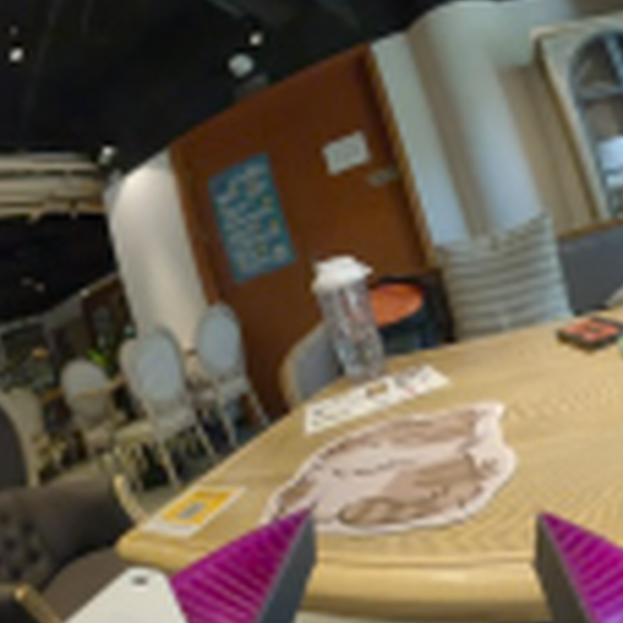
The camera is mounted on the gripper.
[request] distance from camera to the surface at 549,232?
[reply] Around 150.1 cm.
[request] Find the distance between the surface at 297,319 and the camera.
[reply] The camera is 370.4 cm from the surface at 297,319.
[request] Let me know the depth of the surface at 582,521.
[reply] About 25.0 cm.
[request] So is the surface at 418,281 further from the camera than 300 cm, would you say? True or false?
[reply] false
